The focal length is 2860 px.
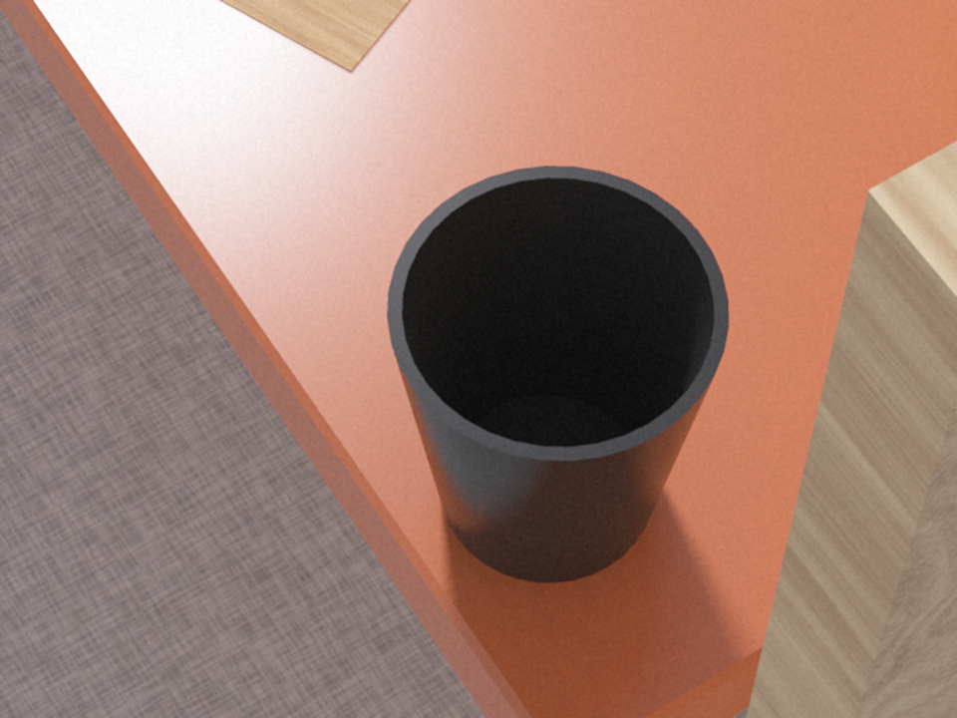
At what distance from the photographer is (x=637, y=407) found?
63.5 cm

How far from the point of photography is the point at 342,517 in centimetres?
138.3

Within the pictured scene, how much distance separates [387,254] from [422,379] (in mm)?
110

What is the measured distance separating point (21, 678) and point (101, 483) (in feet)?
0.352

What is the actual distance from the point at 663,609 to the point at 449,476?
0.066 meters

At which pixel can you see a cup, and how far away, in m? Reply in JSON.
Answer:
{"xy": [554, 361], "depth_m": 0.640}

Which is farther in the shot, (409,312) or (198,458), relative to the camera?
(198,458)

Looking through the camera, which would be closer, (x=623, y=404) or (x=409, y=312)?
(x=409, y=312)

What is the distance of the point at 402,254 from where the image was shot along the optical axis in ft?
1.907

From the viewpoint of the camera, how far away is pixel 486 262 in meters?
0.607

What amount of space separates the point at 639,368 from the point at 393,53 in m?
0.122

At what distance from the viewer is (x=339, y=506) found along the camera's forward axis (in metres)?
1.385

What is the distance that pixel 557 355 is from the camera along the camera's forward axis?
638 millimetres

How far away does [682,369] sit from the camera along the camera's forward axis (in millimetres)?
603

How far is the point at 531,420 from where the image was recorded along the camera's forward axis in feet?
2.123

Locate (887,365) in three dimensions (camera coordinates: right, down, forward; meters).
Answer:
(0.047, 0.001, 0.329)

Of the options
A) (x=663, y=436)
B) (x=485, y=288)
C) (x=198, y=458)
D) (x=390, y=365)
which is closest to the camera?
(x=663, y=436)

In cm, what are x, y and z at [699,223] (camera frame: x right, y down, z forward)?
(5.2, -3.2, 67.8)
